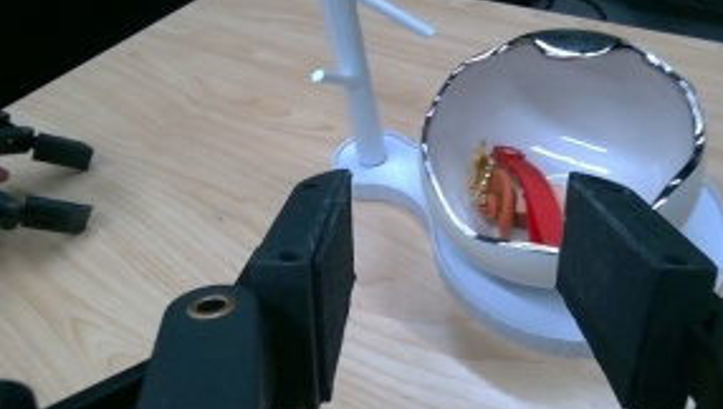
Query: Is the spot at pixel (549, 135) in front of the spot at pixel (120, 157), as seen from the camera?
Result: yes
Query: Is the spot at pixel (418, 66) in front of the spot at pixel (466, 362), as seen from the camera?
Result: no
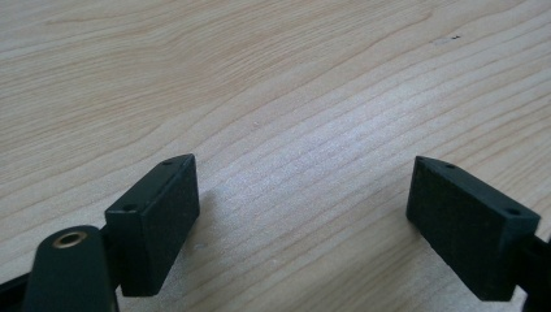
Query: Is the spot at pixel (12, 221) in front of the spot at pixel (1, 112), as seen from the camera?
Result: yes
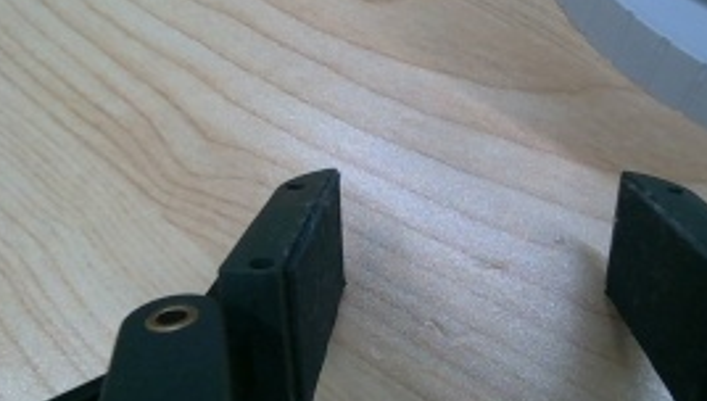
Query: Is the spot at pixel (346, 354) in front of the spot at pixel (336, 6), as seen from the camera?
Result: yes
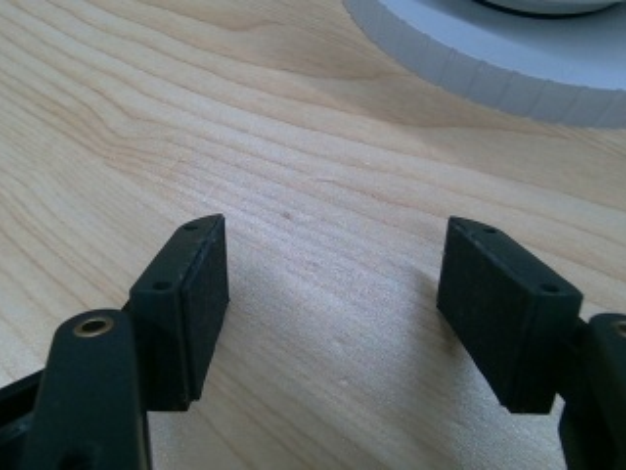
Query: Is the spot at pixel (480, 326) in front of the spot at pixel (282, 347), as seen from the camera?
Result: yes
